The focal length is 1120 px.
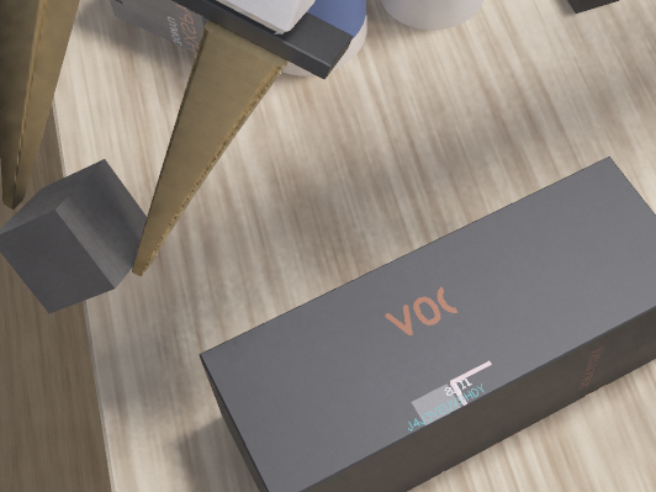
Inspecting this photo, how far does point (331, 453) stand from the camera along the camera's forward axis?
42.4cm

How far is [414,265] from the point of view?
0.462 m

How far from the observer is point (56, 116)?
59.7 centimetres

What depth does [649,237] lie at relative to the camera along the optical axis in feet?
1.516

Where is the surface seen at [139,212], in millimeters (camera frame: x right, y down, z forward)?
(-74, -13, 444)

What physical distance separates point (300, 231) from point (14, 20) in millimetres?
213

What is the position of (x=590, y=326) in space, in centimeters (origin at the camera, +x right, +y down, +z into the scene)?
(10.4, 3.2, 44.4)

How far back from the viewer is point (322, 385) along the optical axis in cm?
43.8

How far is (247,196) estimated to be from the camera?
0.564 m

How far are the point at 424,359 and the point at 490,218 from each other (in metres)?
0.070

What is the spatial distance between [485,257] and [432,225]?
0.296 feet

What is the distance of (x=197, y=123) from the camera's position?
14.59 inches

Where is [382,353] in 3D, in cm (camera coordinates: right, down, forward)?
(2.2, 4.2, 44.3)

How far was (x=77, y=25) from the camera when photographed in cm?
62.7

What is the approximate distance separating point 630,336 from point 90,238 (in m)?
0.221

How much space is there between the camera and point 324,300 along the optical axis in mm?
456
